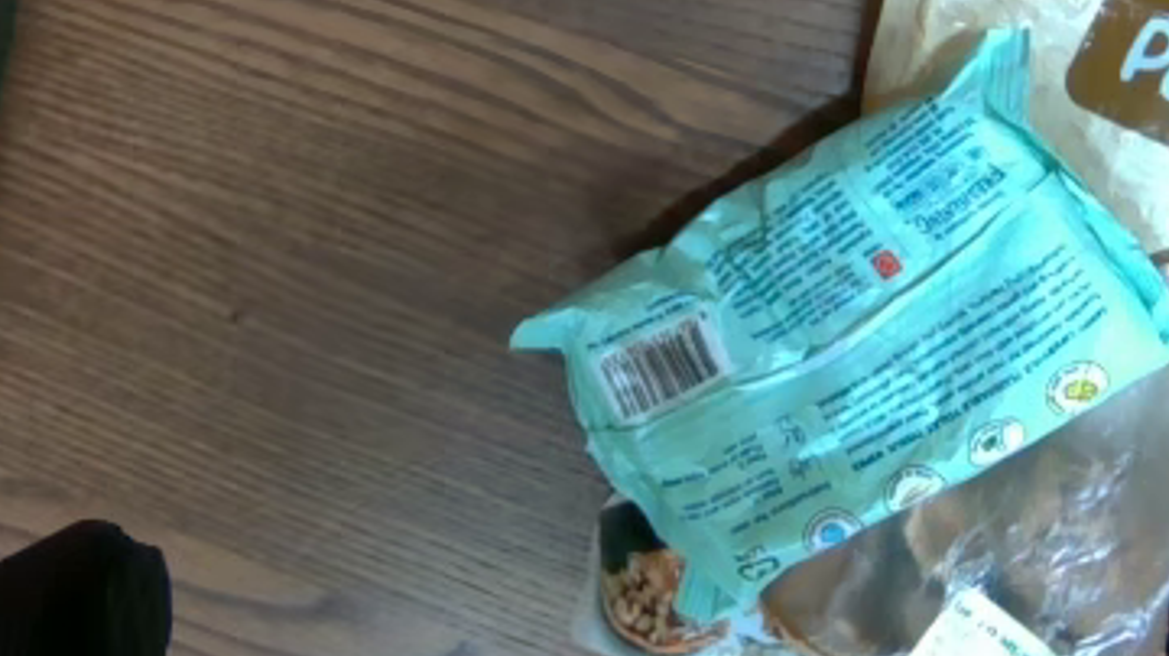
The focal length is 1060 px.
real length of the teal packet = 0.113 m
the teal packet width across = 0.072 m
distance camera to the teal packet = 0.215 m
